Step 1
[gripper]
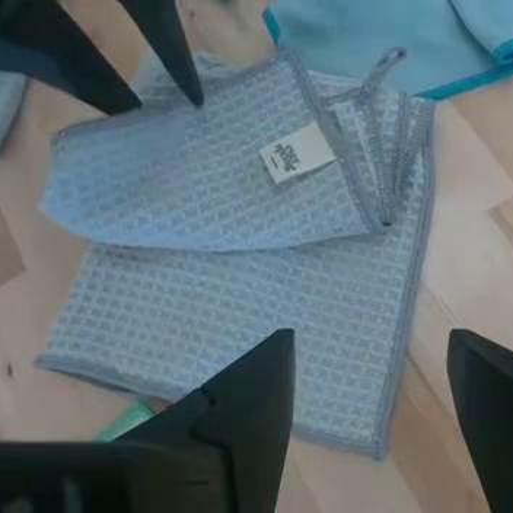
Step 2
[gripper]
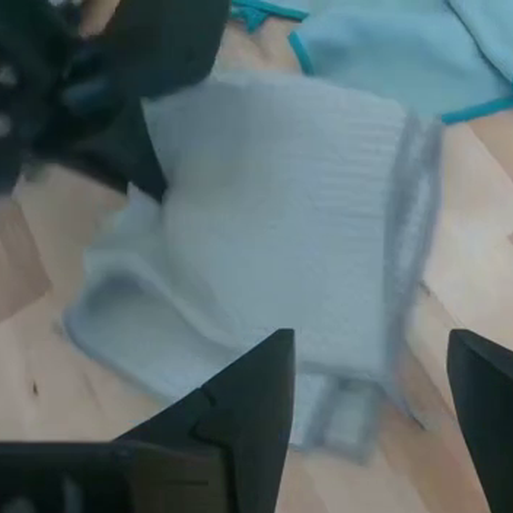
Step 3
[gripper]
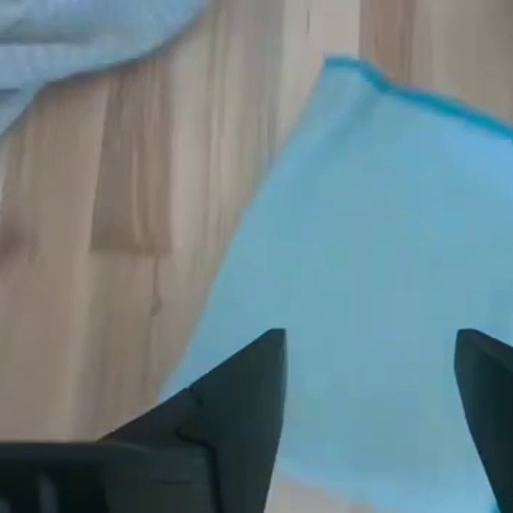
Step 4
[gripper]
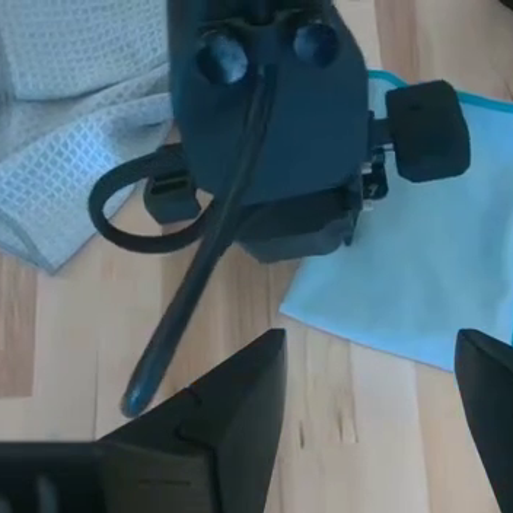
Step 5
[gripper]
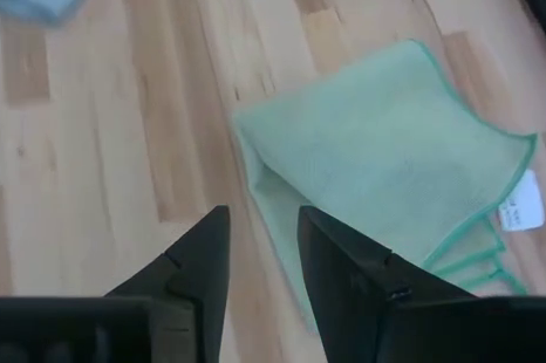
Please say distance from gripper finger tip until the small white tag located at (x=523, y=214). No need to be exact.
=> Roughly 33 centimeters.
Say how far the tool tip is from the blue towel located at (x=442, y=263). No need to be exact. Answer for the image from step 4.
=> I estimate 24 centimeters.
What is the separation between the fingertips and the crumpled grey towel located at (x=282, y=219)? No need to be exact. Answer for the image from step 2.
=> The fingertips are 15 centimeters from the crumpled grey towel located at (x=282, y=219).
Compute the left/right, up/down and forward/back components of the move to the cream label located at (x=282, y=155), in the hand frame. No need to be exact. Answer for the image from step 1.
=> It's 3 centimeters to the left, 2 centimeters up and 15 centimeters forward.
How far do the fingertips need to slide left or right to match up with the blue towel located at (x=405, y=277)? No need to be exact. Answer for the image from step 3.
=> That's 3 centimeters to the right.
